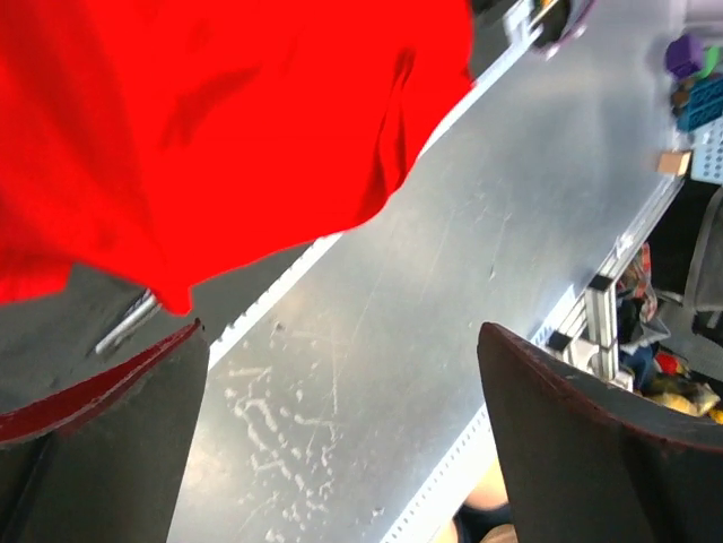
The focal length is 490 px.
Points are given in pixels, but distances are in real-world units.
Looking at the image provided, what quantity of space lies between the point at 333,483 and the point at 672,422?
399mm

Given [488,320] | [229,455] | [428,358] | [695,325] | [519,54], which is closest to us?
[229,455]

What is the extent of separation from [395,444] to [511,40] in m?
0.383

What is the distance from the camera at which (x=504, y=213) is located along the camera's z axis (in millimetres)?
486

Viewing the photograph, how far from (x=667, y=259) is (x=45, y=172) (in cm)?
136.6

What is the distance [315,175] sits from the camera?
1.022 ft

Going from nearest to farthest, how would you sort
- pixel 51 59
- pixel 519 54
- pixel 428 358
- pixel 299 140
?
pixel 51 59 < pixel 299 140 < pixel 519 54 < pixel 428 358

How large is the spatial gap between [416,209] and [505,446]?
287 millimetres

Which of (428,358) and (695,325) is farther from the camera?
(695,325)

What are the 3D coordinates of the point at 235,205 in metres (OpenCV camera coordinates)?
(-0.073, -0.038, 0.280)

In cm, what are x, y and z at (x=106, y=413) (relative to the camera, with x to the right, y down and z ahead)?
(-4.5, 2.5, 8.4)

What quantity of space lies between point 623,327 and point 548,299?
676 millimetres

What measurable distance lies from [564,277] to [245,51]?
0.508m

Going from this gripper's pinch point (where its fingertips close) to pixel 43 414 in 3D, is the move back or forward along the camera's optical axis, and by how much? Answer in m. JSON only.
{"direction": "back", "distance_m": 0.069}

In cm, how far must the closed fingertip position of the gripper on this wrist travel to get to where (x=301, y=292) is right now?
19.3

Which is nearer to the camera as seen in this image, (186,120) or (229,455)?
(186,120)

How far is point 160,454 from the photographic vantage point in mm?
109

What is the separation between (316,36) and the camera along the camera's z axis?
0.937 ft

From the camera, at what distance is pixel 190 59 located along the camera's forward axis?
242mm

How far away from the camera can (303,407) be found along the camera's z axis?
37.6cm

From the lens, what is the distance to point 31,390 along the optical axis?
0.777 feet

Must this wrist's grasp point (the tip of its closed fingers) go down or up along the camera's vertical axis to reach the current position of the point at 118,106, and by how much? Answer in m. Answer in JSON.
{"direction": "up", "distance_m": 0.089}

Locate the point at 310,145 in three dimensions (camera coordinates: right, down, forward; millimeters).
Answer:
(-32, -78, 303)

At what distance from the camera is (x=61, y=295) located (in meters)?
0.236

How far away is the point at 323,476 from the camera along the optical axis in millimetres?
421

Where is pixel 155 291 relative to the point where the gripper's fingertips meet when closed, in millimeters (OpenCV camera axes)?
(-97, -9, 92)
